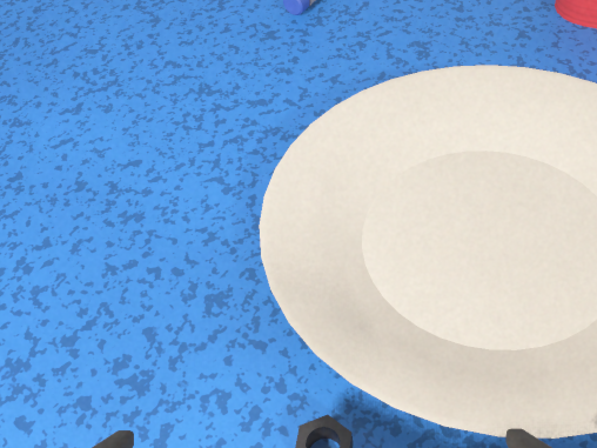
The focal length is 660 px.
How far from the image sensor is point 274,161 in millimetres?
293

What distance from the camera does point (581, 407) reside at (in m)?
0.19

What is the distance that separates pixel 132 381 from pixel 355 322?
0.260 feet

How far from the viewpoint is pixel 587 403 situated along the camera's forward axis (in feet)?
0.62

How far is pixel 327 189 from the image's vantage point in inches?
10.29

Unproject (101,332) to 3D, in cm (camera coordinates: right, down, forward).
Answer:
(-7.2, 3.9, 24.5)

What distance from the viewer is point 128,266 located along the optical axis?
26.4 cm

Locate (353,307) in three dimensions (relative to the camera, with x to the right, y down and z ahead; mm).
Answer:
(19, 28, 227)

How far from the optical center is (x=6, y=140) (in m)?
0.33

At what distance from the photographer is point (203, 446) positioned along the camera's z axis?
21.2cm

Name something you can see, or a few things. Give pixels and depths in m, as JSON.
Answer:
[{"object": "nut", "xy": [315, 434], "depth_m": 0.205}, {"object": "plate", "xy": [510, 251], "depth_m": 0.242}]

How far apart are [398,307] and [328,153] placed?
73mm

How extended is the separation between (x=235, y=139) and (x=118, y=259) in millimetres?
79

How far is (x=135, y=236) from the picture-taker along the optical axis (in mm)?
273
